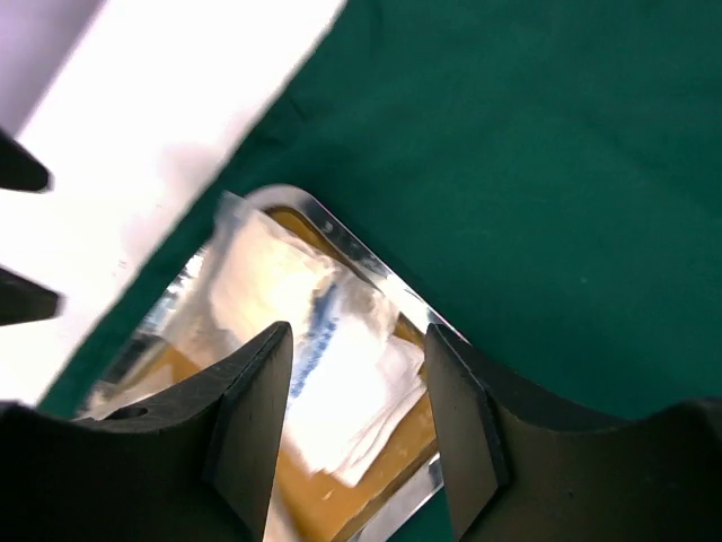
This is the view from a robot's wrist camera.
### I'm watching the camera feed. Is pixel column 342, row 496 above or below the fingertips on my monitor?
below

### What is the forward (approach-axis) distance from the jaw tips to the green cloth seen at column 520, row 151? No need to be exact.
roughly 11 centimeters

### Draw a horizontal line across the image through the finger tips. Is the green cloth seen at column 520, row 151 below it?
no

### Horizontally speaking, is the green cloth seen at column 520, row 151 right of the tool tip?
yes

